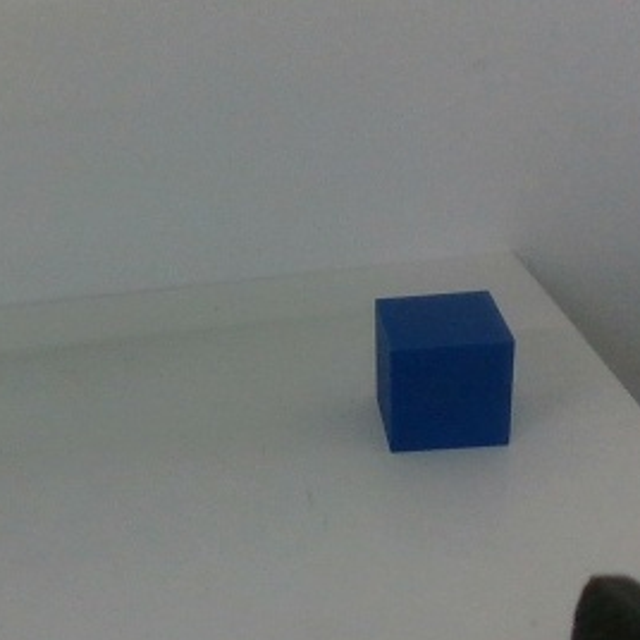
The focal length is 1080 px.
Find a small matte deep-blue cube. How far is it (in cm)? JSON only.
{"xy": [442, 333], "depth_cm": 44.8}
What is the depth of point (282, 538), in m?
0.423
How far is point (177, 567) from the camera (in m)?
0.412
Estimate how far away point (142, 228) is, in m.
0.628
